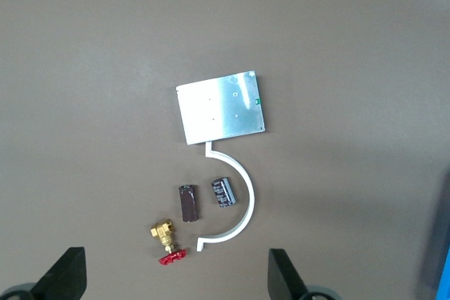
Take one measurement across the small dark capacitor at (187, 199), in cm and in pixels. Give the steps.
Real span ≈ 6.6 cm
Edges: (186, 184), (190, 221)
Span in the image = sqrt((190 - 186)^2 + (221 - 184)^2) = 37 px
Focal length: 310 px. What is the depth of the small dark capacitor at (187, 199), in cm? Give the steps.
Distance = focal length * real span / span in the image = 310 * 6.6 / 37 = 55.3 cm
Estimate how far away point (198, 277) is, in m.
0.58
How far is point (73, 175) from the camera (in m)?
0.60
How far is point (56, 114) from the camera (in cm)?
58.9
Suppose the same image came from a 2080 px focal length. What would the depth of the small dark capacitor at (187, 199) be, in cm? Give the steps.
Distance = focal length * real span / span in the image = 2080 * 6.6 / 37 = 371.0 cm
